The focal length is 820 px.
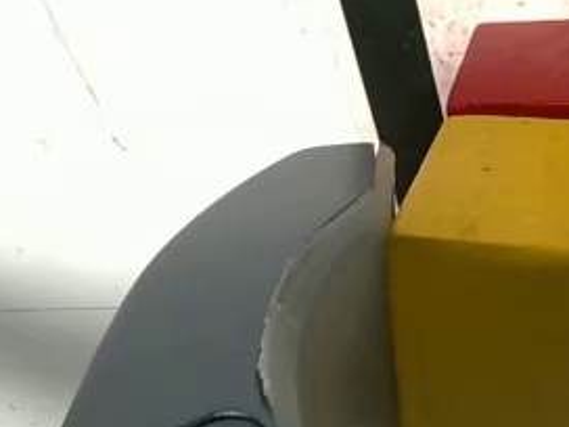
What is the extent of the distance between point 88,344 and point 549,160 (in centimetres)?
21.8

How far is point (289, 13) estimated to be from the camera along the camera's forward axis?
197 millimetres

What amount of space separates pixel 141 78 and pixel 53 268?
8.8 cm

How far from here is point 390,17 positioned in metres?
0.189

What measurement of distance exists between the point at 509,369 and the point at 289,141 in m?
0.119

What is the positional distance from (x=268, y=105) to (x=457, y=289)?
0.116 m

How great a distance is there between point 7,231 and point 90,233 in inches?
1.25

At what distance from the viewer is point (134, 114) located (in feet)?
0.759

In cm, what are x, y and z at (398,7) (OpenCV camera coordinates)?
(2.6, -4.7, 18.7)

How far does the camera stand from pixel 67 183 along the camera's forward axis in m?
0.256

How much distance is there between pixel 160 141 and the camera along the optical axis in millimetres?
234

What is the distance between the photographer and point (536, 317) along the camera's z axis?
10.6cm

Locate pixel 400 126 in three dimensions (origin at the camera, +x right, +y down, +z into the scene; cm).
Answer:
(3.0, -2.2, 20.5)

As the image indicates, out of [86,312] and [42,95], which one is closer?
[42,95]

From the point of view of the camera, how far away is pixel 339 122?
0.210 m

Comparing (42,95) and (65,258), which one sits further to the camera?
(65,258)

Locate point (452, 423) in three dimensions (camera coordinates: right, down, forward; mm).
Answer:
(25, 31, 119)

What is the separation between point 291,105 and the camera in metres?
0.212

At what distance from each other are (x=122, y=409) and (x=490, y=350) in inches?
2.13

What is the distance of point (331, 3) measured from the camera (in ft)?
0.631
